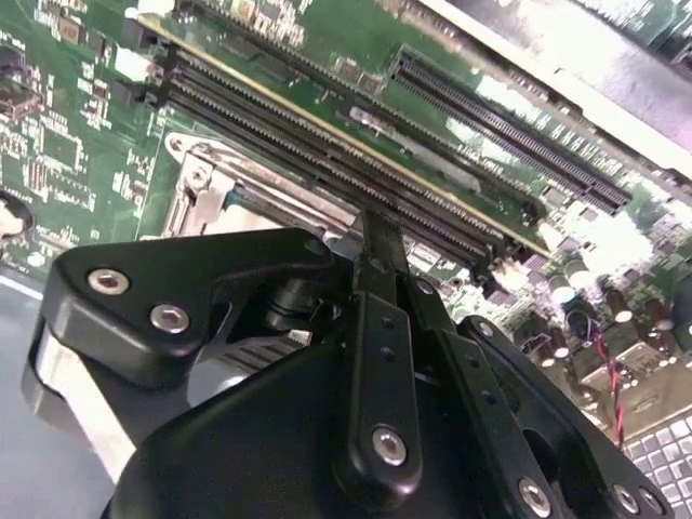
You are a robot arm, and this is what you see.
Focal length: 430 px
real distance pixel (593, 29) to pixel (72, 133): 7.3 inches
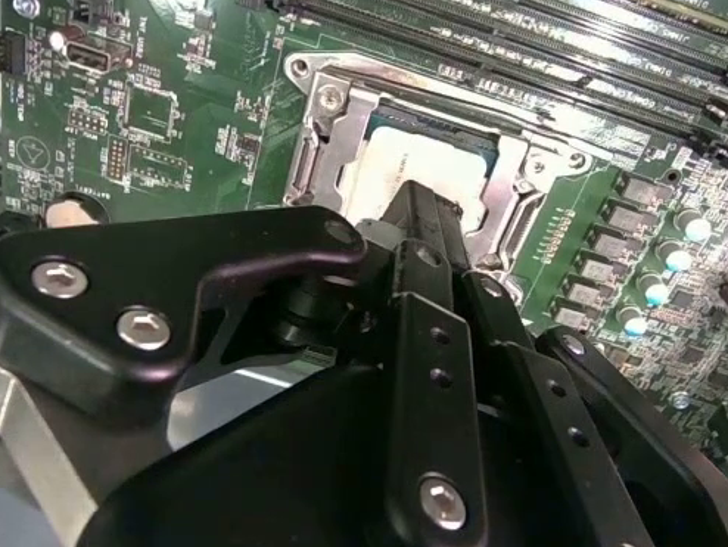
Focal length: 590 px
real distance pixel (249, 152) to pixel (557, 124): 4.1 inches
